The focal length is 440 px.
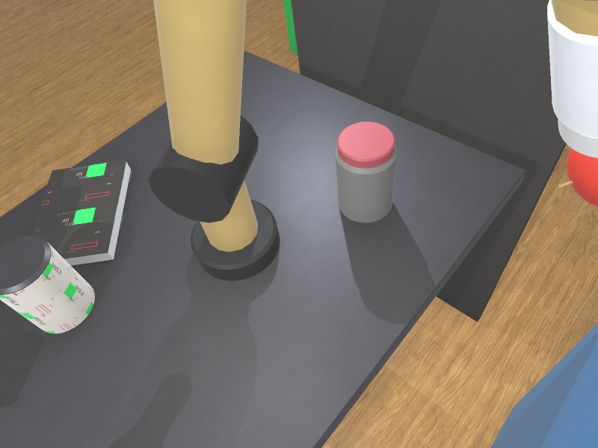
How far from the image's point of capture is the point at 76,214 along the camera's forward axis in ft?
2.073

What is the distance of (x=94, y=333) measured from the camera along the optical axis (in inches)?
21.22

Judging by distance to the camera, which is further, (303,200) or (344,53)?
(344,53)

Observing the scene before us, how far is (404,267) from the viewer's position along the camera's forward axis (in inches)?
21.47

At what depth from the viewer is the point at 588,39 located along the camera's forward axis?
0.712 ft

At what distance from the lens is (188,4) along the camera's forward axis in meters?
0.289

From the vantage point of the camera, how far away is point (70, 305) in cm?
51.9

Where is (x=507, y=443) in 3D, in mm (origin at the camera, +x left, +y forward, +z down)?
(-409, 869, 430)

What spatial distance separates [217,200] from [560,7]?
31.4 centimetres

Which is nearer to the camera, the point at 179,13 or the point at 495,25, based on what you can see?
the point at 179,13

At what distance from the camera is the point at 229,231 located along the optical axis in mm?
515

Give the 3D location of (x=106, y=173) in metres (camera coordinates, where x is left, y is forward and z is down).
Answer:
(0.294, 0.676, -0.077)

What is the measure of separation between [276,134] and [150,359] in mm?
391

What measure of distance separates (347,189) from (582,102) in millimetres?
312

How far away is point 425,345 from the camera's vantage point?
1.259 m

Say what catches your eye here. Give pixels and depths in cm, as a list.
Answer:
- jar [365,171]: 51.1 cm
- book [84,211]: 63.3 cm
- can [43,285]: 47.7 cm

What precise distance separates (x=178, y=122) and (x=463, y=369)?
1103 millimetres

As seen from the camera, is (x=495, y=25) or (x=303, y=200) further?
(x=495, y=25)
